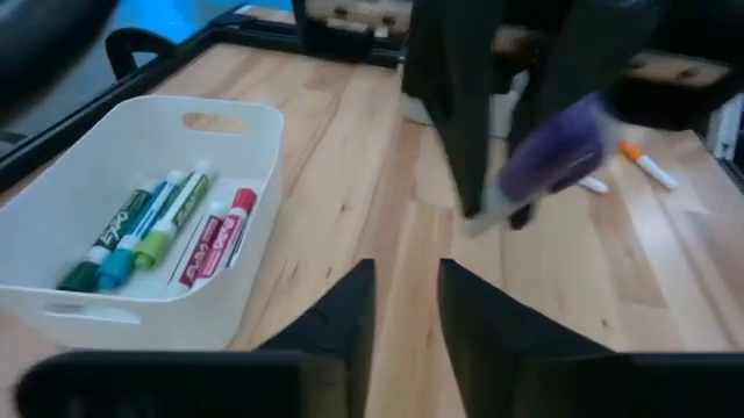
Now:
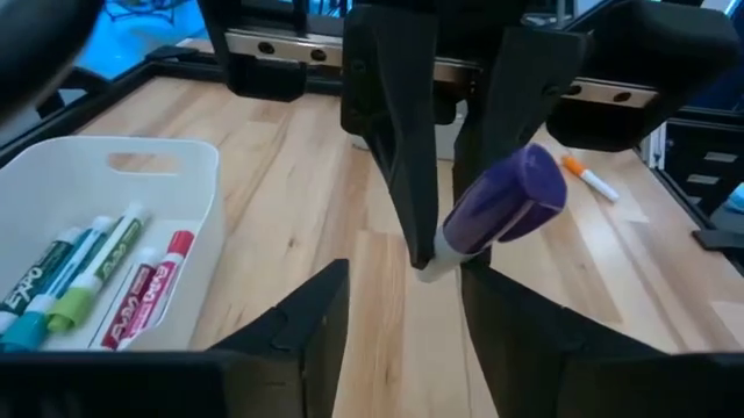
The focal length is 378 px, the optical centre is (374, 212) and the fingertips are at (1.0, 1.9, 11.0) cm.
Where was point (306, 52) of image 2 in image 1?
[377, 16]
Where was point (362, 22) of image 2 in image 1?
out of view
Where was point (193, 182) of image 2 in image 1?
[257, 144]
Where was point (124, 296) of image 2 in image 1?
[197, 242]
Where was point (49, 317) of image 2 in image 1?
[136, 254]
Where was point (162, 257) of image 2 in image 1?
[228, 210]
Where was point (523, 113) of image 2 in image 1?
[583, 81]
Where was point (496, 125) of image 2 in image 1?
[554, 93]
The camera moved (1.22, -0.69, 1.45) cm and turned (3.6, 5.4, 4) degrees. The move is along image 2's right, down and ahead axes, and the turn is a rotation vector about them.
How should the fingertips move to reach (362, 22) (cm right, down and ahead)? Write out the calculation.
Same point in image 1: out of view, so can't triangulate
Depth by eye ≈ 12.2 cm
Right of the camera = (x - centre x) × depth / focal length = (362 - 374) × 12.2 / 378 = -0.4 cm
Down from the camera = (y - centre y) × depth / focal length = (22 - 212) × 12.2 / 378 = -6.1 cm
Offset = (right, down, depth) - fingertips = (-0.4, -6.1, 12.2) - (1.0, 1.9, 11.0) = (-1.4, -8.0, 1.2) cm
Would closing now pinch that exact spot? no
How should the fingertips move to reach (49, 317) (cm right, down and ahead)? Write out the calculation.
Same point in image 1: (136, 254)
Lens distortion: small
With the camera's turn undone = (136, 254) rotated by (-3.6, -5.4, -4) degrees = (85, 301)
Shift in x = 85 - 49 = 36 px
Pixels from centre = 85 - 374 = -289 px
Depth = (focal length × move right - pixels from centre × move ahead) / shift = (378 × 1.22 - (-289) × 1.45) / 36 = (461.16 - (-419.05)) / 36 = 880.21 / 36 = 24.5 cm
Right of the camera ≈ -21.4 cm
Down from the camera ≈ 6.9 cm
Offset = (right, down, depth) - fingertips = (-21.4, 6.9, 24.5) - (1.0, 1.9, 11.0) = (-22.4, 5.0, 13.5) cm
Would closing now pinch that exact spot? no
